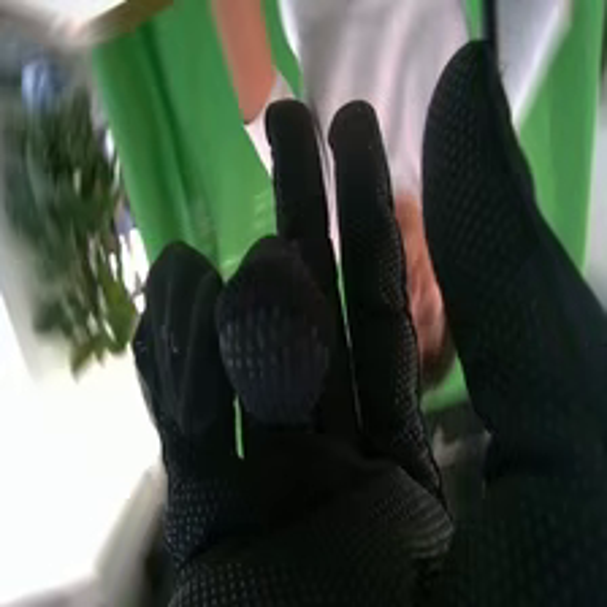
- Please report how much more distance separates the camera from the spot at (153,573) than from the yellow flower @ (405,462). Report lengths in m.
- This image doesn't seem to have a yellow flower in it.
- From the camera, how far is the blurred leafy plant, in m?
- 2.48 m
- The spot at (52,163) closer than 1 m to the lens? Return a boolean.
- false
